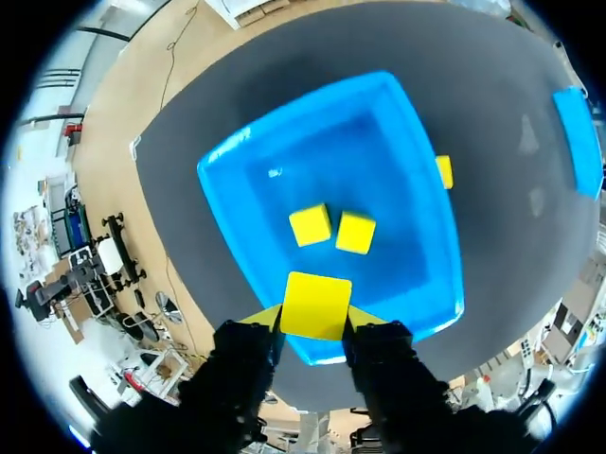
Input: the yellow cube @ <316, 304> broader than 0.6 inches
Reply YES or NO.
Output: YES
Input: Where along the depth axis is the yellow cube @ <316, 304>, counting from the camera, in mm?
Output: 94
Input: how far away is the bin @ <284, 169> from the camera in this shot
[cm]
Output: 20
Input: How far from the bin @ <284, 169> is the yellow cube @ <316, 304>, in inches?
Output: 6
